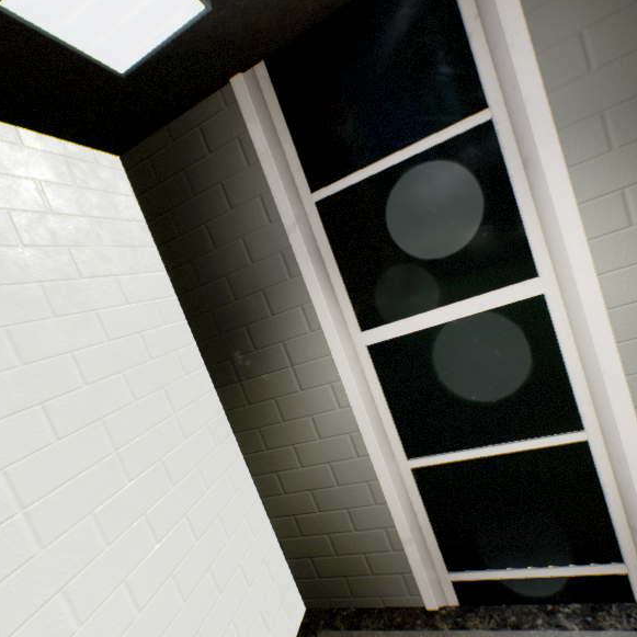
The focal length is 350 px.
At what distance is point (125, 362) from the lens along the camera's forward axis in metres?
1.83

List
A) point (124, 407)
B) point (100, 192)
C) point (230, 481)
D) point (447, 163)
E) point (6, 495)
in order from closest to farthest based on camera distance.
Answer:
point (6, 495) < point (124, 407) < point (447, 163) < point (100, 192) < point (230, 481)

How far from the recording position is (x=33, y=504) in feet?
4.23

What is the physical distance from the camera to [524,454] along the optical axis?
2015 mm

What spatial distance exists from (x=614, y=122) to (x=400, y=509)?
2.21m

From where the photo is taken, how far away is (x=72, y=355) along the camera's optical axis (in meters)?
1.60

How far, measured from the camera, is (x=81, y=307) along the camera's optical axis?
171 cm

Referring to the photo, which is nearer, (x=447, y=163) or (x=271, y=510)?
(x=447, y=163)

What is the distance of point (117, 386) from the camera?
5.73ft

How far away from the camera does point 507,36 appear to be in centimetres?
154

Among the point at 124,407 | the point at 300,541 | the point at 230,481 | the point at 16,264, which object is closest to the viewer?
the point at 16,264

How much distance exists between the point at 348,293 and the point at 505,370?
3.30 ft

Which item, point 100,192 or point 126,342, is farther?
point 100,192

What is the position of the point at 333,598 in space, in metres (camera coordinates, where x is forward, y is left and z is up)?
(2.40, -0.11, -1.97)

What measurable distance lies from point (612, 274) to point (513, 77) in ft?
3.23

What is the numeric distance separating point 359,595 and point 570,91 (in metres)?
3.08

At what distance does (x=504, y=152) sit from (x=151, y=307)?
2094mm

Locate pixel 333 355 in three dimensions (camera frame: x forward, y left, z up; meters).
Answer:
(2.04, -0.09, -0.22)

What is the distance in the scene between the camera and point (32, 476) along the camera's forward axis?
132cm

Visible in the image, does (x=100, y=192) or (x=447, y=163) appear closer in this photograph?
(x=447, y=163)

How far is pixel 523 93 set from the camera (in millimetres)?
1552

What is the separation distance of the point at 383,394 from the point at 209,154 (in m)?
1.77

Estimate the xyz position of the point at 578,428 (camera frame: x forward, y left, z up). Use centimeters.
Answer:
(190, -144, -61)
